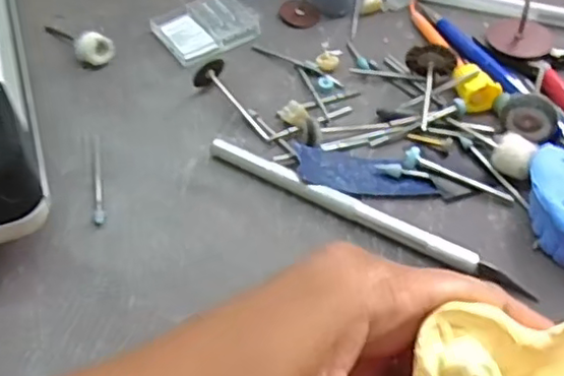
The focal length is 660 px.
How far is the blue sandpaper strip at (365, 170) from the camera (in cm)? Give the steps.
Edges: (297, 168), (440, 191)
Actual span across the line of sight ≈ 6.0 cm
Apparent span = sqrt((440 - 297)^2 + (191 - 168)^2) = 145 px
Depth = focal length * actual span / apparent span = 660 * 6.0 / 145 = 27.3 cm
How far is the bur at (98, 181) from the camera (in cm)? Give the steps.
Edges: (97, 136), (99, 226)
Actual span across the line of sight ≈ 3.6 cm
Apparent span = sqrt((99 - 97)^2 + (226 - 136)^2) = 90 px
Depth = focal length * actual span / apparent span = 660 * 3.6 / 90 = 26.4 cm
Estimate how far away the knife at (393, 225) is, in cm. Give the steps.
Edges: (211, 146), (525, 288)
Actual span across the line of sight ≈ 13.5 cm
Apparent span = sqrt((525 - 211)^2 + (288 - 146)^2) = 345 px
Depth = focal length * actual span / apparent span = 660 * 13.5 / 345 = 25.8 cm
